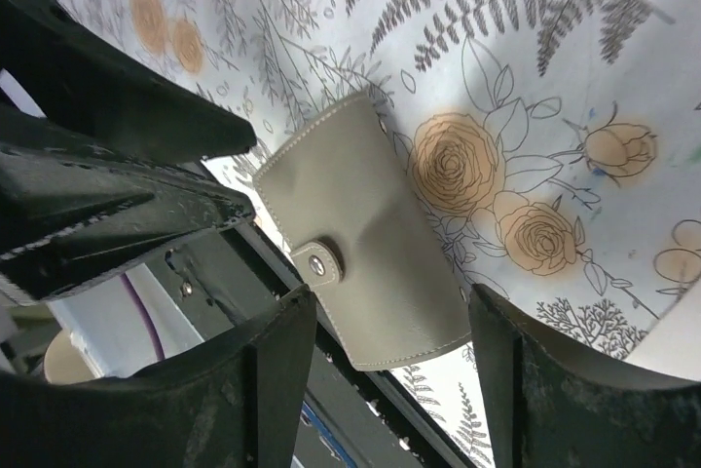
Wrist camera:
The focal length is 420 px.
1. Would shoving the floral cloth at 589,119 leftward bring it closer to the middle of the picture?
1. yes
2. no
1.
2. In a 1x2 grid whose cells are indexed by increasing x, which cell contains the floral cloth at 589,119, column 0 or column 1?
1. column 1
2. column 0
1.
